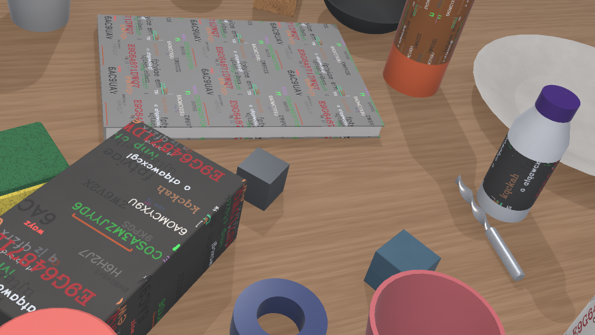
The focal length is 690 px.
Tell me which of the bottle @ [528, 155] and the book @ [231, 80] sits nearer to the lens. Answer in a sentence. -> Comparing how far the bottle @ [528, 155] and the book @ [231, 80] are from the camera, the nearer is the bottle.
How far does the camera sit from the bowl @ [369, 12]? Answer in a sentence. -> Looking through the camera, the bowl @ [369, 12] is about 797 mm away.
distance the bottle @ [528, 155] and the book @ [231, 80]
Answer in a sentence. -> The estimated distance from the book @ [231, 80] to the bottle @ [528, 155] is 267 mm.
